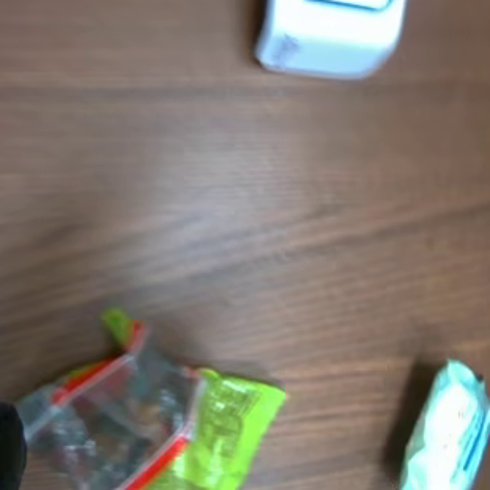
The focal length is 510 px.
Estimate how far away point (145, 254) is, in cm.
35.5
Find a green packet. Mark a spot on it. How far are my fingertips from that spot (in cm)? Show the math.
Where the fingertips would meet: at (281, 432), depth: about 9.5 cm
Green packet: at (147, 426), depth: about 31.2 cm
Forward = object depth - fingertip depth = 31.2 - 9.5 = 21.7 cm
Right of the fingertips: about -8.4 cm
Down from the fingertips: about 7.3 cm
Straight-line distance = sqrt(forward^2 + right^2 + down^2) = sqrt(21.7^2 + (-8.4)^2 + 7.3^2) = 24.4 cm
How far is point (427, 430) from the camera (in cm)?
37.3
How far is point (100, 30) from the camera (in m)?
0.347
